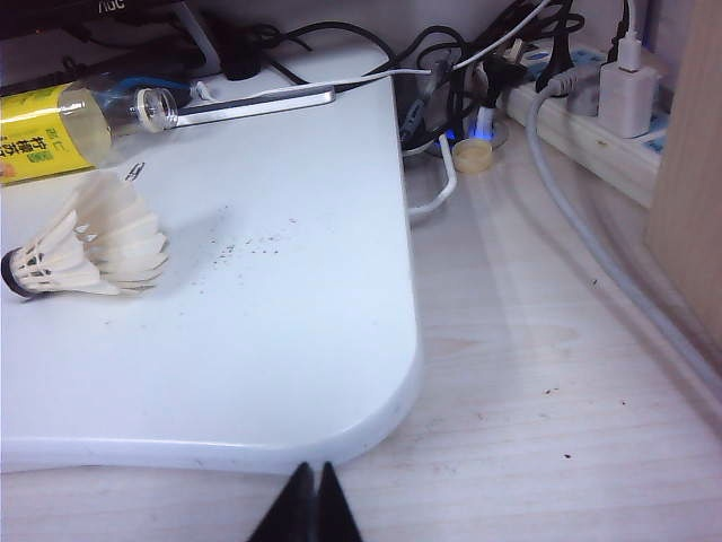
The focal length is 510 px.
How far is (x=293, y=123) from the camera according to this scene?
0.40 metres

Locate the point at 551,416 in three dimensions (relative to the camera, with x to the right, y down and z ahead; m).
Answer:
(0.084, 0.067, 0.234)

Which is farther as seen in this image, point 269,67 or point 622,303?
point 269,67

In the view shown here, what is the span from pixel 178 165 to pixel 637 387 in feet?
1.07

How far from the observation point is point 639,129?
13.24 inches

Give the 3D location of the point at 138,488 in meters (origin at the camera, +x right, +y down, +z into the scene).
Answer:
(-0.108, 0.103, 0.243)

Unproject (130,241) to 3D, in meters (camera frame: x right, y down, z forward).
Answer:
(-0.121, -0.014, 0.264)

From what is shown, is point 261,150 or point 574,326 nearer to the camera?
point 574,326

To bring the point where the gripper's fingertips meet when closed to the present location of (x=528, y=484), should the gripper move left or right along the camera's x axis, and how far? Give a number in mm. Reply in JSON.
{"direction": "right", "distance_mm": 75}

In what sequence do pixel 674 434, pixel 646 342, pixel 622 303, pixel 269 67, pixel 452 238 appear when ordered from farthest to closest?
pixel 269 67 → pixel 452 238 → pixel 622 303 → pixel 646 342 → pixel 674 434

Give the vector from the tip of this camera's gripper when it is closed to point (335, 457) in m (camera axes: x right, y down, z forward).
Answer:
(-0.002, 0.030, 0.086)

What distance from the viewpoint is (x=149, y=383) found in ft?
0.70

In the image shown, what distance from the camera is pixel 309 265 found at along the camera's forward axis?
25.6 cm

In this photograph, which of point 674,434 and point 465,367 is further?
point 465,367

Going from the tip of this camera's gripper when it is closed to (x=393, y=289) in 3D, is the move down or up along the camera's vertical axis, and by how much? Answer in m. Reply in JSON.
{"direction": "up", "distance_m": 0.028}

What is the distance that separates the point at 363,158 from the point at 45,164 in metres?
0.24

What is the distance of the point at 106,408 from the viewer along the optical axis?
8.19 inches

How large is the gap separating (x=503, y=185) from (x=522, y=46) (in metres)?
0.15

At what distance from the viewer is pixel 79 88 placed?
0.39 metres

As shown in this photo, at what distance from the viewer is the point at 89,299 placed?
267mm

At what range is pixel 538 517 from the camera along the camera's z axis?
0.20 m

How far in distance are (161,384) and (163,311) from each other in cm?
4.8

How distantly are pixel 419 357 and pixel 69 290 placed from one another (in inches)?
7.73

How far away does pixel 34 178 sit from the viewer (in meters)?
0.40

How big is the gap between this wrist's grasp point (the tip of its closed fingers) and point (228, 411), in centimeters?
11.0

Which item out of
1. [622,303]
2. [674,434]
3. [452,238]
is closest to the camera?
[674,434]

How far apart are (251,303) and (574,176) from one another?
0.26 metres
